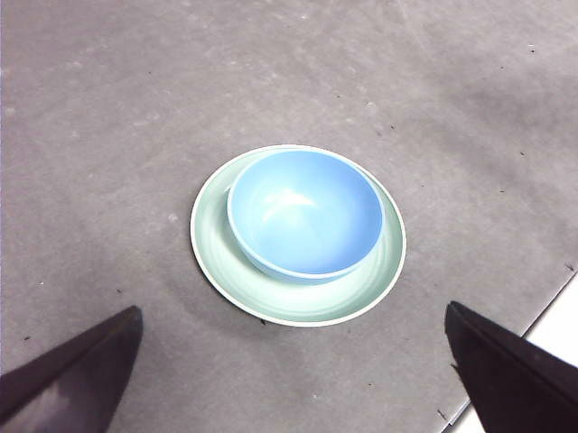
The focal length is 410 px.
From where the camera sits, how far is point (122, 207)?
400 millimetres

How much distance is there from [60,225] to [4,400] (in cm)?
34.6

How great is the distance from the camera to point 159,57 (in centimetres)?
53.9

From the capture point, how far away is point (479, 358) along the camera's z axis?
10.1 cm

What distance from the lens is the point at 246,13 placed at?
2.049 feet

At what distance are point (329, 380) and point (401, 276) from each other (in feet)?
0.409

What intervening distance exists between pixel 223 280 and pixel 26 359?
157mm

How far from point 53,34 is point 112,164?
250mm

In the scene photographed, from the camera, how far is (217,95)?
0.512 meters

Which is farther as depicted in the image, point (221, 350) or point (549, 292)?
point (549, 292)

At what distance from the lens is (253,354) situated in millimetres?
334

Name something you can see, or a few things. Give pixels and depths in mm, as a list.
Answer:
- bowl (304, 214): 415 mm

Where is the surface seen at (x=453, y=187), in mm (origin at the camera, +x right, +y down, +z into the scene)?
(180, -34, 469)

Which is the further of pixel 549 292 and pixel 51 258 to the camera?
pixel 549 292

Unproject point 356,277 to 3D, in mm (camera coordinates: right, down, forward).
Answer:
(56, 56, 378)

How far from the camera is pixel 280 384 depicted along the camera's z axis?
323 millimetres

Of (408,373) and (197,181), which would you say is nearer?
(408,373)

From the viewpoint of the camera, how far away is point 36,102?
465 millimetres
